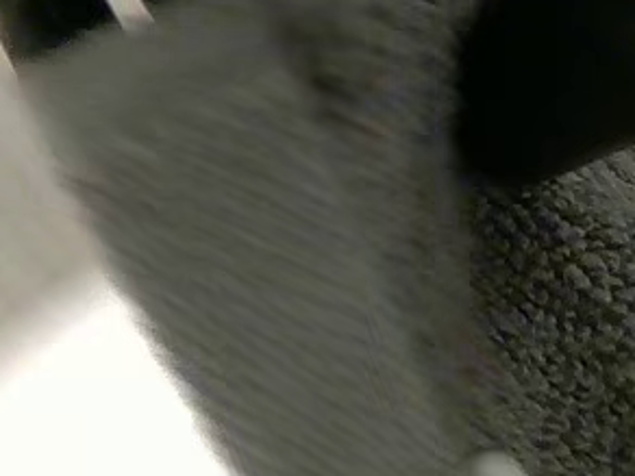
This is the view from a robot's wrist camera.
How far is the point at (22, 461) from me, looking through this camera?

That's 0.429m.

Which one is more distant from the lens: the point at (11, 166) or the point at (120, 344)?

My answer is the point at (11, 166).

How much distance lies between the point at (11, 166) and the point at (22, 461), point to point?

I'd say 0.201m.

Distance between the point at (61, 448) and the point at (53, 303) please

Somewhere around 0.143m.

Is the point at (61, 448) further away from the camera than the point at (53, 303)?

No.

